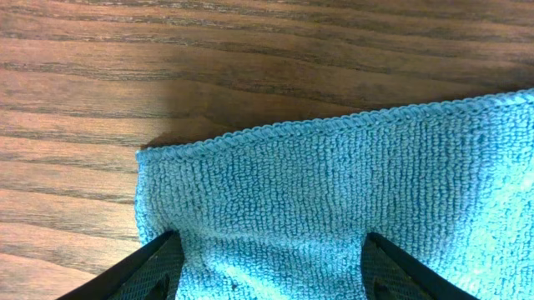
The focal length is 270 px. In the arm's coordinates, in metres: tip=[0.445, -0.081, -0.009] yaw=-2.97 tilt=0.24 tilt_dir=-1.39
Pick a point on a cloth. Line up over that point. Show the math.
Cloth: at (273, 194)
Going straight down, the gripper lands at: (266, 246)
Offset right in the picture ~ 0.003 m
Offset up in the picture ~ 0.021 m
Picture right, in the arm's axes = (cos(yaw), sin(yaw)) = (cos(-2.97), sin(-2.97)) = (-0.985, -0.171)
Picture up, in the arm's axes = (-sin(yaw), cos(yaw)) = (0.171, -0.985)
Move = offset right * picture right + offset up * picture up = 0.003 * (-0.985, -0.171) + 0.021 * (0.171, -0.985) = (0.001, -0.021) m
New position = tip + move = (0.445, -0.081) + (0.001, -0.021) = (0.446, -0.102) m
Distance to move = sqrt(0.001**2 + (-0.021)**2) = 0.021 m
Lined up before moving (within 0.02 m)? 0.021 >= 0.02, so no
